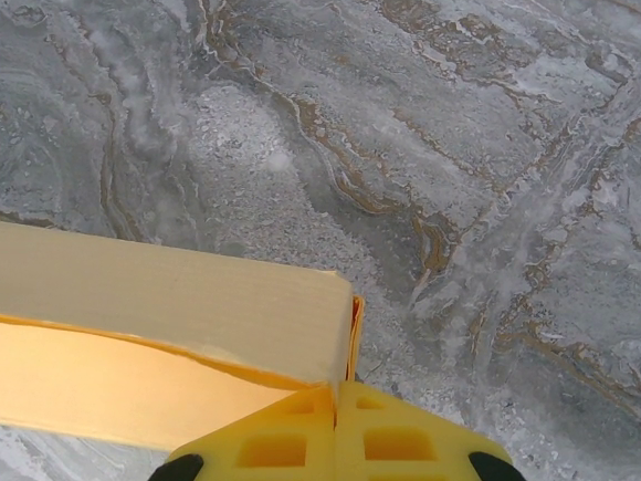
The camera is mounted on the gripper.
Work out which of the spot at column 75, row 44 and the spot at column 121, row 253 is closer to the camera.
Answer:
The spot at column 121, row 253
I wonder if the spot at column 430, row 325 is further away from the camera than the spot at column 60, row 82.
Answer:
No
camera to the spot at column 113, row 37 distance pls
(in millimeters)
Answer:
About 268 mm
Would the spot at column 104, row 257 be more than 150 mm from the camera in this shot?
Answer:
No
From this vantage point, how far off is the spot at column 314, row 200, in millimeters?
Answer:
About 225 mm
